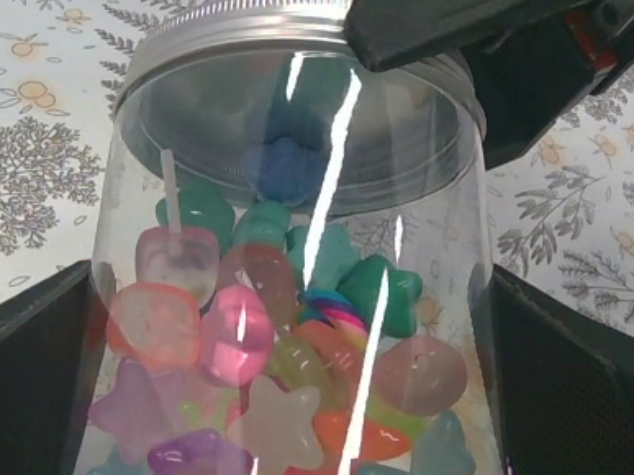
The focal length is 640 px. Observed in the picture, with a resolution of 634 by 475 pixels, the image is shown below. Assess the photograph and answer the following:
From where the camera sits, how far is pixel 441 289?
0.379 feet

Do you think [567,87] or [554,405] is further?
[567,87]

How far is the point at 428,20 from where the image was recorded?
4.40 inches

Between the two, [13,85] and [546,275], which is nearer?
[13,85]

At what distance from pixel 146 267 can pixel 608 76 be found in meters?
0.146

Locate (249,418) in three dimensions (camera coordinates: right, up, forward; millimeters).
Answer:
(-10, -27, 98)

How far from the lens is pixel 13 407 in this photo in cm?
9.9

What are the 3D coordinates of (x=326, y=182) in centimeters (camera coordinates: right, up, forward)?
(0.2, 1.0, 11.4)

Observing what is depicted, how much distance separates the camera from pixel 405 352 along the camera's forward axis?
107 millimetres

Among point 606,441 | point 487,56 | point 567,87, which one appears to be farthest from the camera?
point 487,56

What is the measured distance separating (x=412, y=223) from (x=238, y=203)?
0.103ft

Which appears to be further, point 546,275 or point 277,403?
point 546,275

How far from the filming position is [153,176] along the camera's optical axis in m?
0.118

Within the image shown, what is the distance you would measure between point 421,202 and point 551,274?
0.219 meters

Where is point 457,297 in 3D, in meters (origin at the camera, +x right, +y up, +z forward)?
(0.025, -0.011, 0.117)

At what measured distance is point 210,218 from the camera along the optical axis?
0.368 feet

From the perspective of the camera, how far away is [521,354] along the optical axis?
117 mm

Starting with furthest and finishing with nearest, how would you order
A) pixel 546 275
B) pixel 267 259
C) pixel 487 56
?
pixel 546 275 > pixel 487 56 > pixel 267 259

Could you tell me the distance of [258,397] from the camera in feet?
0.326

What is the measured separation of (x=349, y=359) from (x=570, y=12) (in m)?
0.129

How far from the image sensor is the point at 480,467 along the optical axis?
0.108 metres

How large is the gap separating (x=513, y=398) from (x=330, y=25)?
77 millimetres
